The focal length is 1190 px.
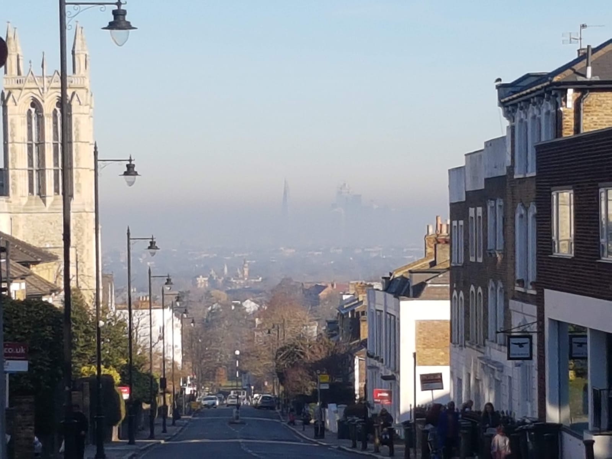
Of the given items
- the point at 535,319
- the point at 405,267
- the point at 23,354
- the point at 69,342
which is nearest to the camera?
the point at 23,354

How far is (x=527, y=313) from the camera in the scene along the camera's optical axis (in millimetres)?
34625

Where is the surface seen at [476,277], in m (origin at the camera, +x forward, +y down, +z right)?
(42.31, 1.71, 6.05)

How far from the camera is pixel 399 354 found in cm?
5256

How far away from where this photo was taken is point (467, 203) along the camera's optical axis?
4350cm

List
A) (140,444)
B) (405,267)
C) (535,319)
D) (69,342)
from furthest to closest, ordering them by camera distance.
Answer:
1. (405,267)
2. (140,444)
3. (535,319)
4. (69,342)

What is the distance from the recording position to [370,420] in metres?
43.1

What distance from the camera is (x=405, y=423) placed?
123 feet

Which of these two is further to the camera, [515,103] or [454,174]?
[454,174]

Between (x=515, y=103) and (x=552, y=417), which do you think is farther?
(x=515, y=103)

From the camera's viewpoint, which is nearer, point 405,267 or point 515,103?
point 515,103

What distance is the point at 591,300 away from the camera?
2442 centimetres

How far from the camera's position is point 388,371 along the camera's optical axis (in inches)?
2196

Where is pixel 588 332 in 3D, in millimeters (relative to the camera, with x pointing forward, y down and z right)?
(24953, 2155, 5912)

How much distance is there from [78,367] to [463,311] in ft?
48.3

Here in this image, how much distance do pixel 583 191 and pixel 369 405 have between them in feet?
121

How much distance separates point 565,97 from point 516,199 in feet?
16.1

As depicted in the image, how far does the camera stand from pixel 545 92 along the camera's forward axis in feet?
107

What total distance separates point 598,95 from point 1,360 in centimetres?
2121

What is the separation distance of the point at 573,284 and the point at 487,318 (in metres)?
14.9

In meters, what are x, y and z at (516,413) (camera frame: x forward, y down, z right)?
(35.78, 5.52, 6.32)

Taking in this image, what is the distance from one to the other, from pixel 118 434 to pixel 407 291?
14.2 m

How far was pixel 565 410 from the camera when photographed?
2738 centimetres
